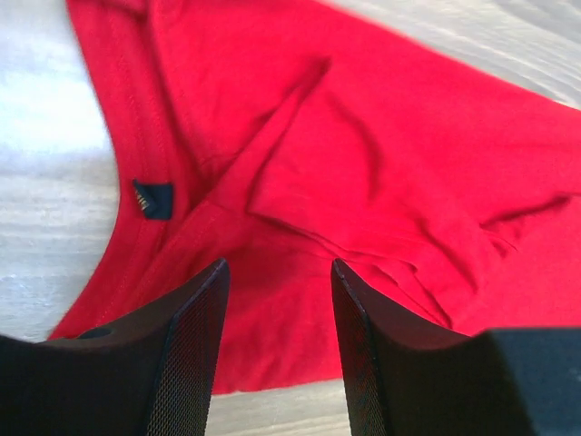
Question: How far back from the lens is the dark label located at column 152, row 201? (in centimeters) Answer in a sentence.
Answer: In camera coordinates, the dark label located at column 152, row 201 has a depth of 15.6 centimeters.

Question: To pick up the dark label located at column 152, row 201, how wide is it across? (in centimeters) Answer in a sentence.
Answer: In reality, the dark label located at column 152, row 201 is 1.4 centimeters wide.

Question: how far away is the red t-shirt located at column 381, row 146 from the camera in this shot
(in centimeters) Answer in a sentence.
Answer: From the lens, the red t-shirt located at column 381, row 146 is about 18.8 centimeters away.

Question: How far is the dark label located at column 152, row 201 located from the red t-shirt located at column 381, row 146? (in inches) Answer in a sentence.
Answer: A string stretched from the dark label located at column 152, row 201 to the red t-shirt located at column 381, row 146 would measure 4.6 inches.

